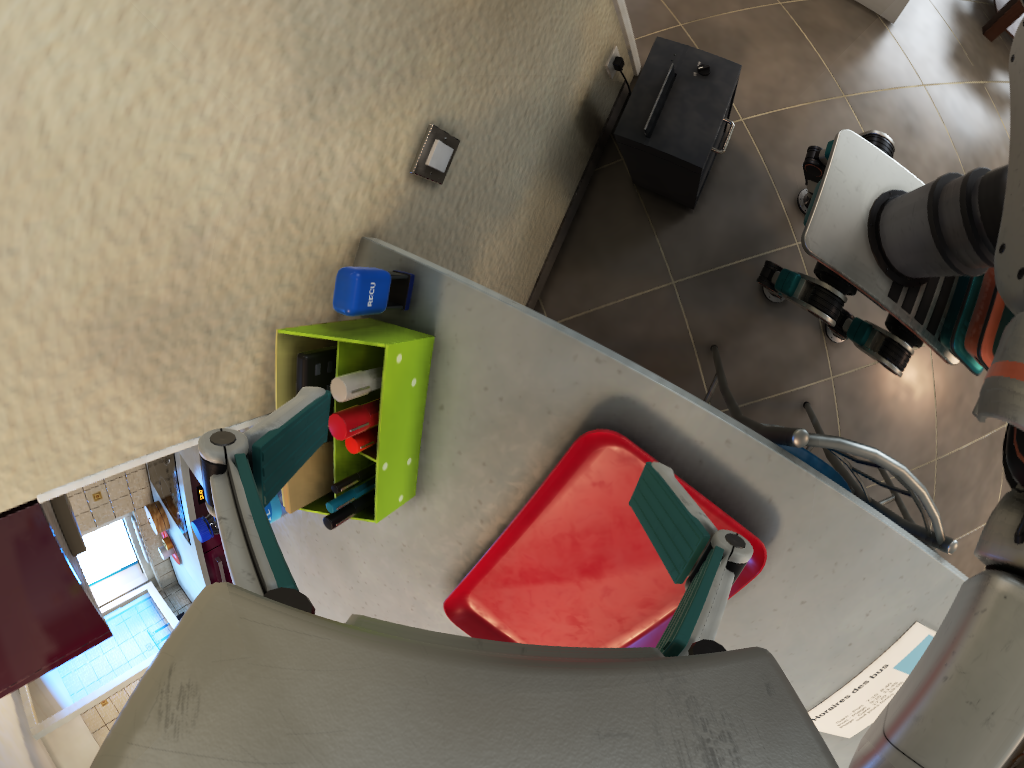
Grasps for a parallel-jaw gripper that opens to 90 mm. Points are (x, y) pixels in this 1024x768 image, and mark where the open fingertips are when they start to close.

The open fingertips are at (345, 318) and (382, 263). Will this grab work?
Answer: No

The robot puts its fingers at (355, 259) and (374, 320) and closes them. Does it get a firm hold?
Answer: Yes

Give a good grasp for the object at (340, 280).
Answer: [[360, 319], [364, 262]]

